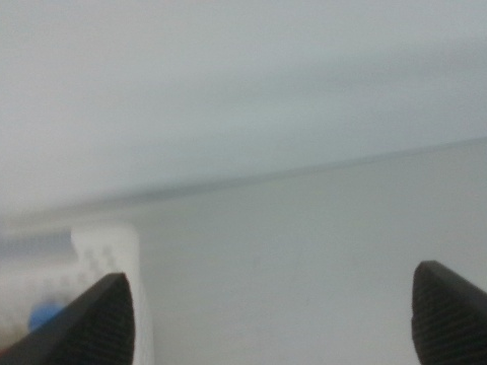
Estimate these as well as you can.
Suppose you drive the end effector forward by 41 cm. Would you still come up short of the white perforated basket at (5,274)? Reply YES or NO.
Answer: NO
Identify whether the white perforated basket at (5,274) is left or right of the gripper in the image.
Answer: left
